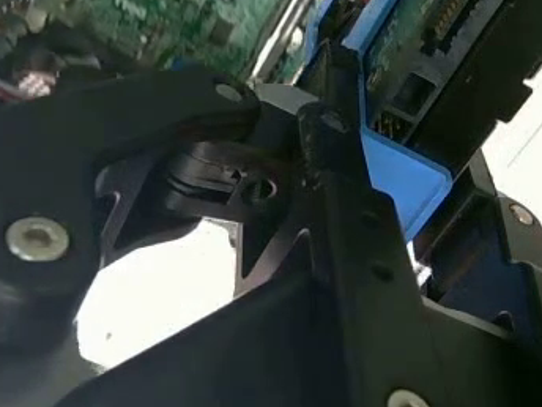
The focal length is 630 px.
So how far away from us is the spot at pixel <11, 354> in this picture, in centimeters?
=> 7.4 cm
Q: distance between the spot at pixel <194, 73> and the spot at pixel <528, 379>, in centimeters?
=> 7.5 cm
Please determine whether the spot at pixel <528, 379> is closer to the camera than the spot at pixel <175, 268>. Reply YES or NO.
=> YES
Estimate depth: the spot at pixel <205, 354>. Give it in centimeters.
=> 7.4 cm
